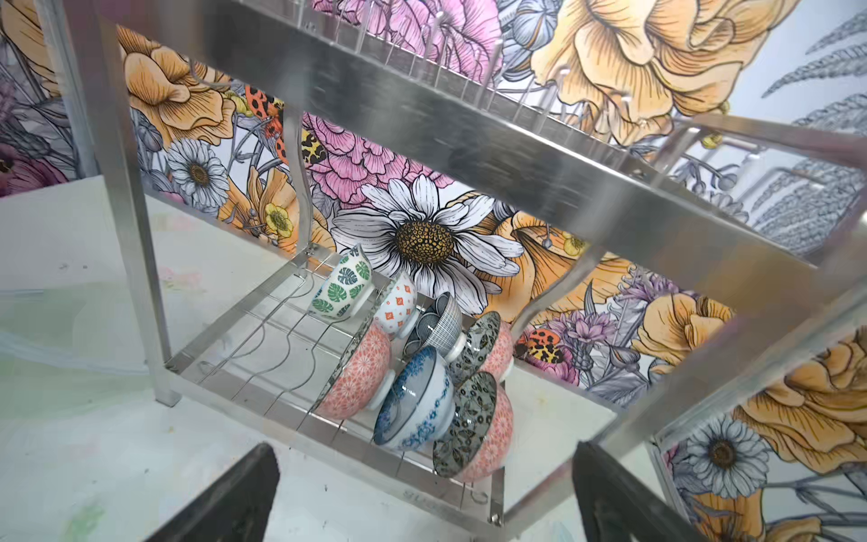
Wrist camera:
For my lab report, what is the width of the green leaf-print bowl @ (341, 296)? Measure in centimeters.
5.9 cm
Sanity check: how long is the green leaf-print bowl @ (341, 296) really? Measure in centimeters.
9.6 cm
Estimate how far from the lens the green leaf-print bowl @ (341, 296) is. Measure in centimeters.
40.3 cm
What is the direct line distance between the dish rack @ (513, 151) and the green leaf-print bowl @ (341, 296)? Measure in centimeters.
31.4 cm
